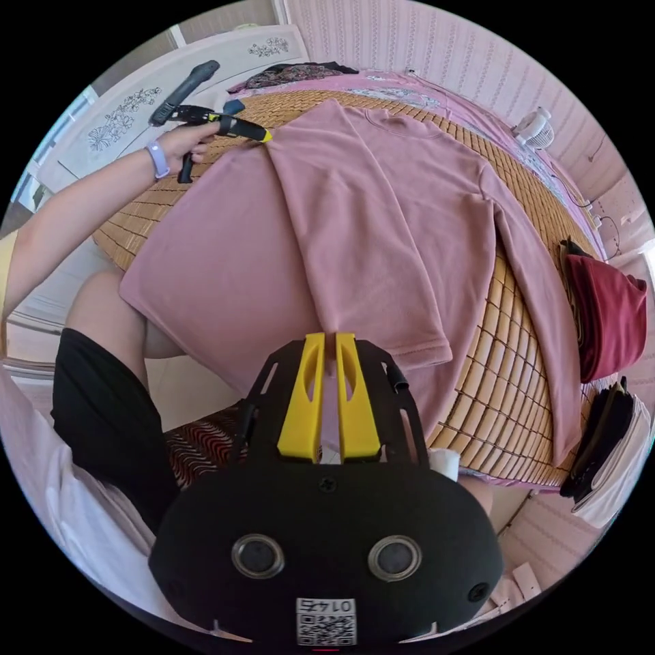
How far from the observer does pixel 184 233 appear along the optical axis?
0.216 m

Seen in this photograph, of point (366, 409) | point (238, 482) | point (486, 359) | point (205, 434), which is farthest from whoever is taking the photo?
point (205, 434)

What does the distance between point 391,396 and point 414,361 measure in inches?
4.39

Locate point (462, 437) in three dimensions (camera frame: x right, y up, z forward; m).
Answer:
(0.157, -0.123, 0.172)

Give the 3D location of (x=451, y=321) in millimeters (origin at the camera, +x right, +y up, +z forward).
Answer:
(136, 13, 187)

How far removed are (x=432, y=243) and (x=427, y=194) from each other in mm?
93

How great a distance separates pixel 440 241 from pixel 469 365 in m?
0.153

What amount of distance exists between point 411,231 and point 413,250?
0.112 feet

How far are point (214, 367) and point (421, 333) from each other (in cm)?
23.4

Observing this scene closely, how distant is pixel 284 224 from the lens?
8.21 inches

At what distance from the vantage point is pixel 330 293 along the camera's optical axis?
183 mm

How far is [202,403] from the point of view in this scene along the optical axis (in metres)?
0.744

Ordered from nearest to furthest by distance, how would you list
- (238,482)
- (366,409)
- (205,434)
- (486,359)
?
1. (238,482)
2. (366,409)
3. (486,359)
4. (205,434)

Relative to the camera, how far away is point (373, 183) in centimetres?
20.5

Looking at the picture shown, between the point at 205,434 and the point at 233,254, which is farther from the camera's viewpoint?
the point at 205,434

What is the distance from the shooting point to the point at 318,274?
0.185 m

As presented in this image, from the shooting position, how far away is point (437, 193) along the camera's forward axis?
0.698ft

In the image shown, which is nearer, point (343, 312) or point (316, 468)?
point (316, 468)

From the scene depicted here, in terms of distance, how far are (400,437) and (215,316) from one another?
218mm

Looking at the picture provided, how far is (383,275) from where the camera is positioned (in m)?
0.186

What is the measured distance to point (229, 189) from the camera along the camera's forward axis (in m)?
0.223

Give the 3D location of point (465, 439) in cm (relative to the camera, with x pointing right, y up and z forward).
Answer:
(16.2, -12.5, 17.1)
